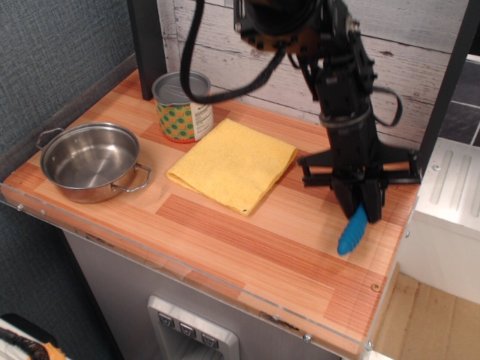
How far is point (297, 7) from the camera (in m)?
0.255
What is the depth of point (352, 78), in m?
0.341
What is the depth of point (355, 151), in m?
0.374
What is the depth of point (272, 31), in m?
0.266
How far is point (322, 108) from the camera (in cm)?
36.0
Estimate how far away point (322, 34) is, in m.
0.293
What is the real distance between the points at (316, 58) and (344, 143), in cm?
8.0
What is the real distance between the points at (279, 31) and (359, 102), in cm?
11.9
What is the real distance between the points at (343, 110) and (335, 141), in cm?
3.0
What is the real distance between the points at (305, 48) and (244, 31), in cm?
4.6
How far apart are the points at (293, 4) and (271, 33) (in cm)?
2.5
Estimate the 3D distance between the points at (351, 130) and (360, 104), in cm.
2.1
